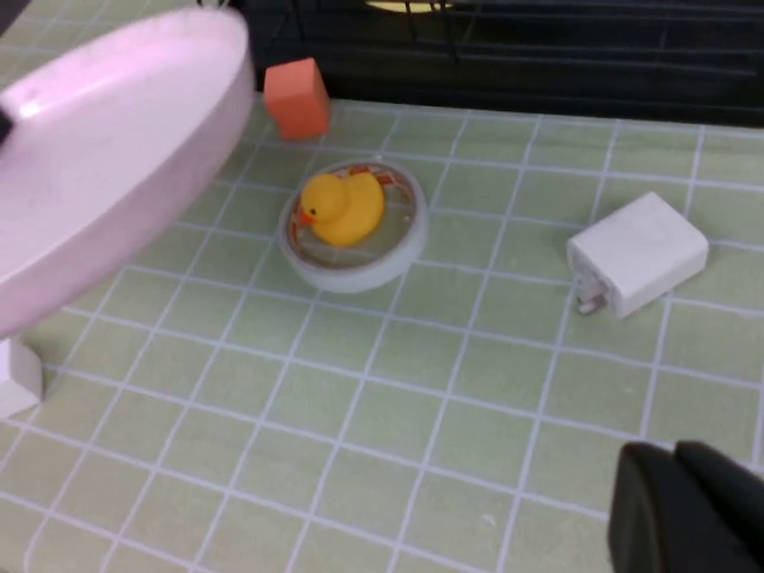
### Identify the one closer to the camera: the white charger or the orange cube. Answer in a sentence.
Weighing the white charger against the orange cube for camera distance, the nearer is the white charger.

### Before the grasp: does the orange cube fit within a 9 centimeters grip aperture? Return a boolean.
True

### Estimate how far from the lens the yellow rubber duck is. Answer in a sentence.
Looking through the camera, the yellow rubber duck is about 41.4 centimeters away.

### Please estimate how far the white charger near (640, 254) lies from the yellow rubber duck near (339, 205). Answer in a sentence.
The distance of the white charger from the yellow rubber duck is about 16.4 centimeters.

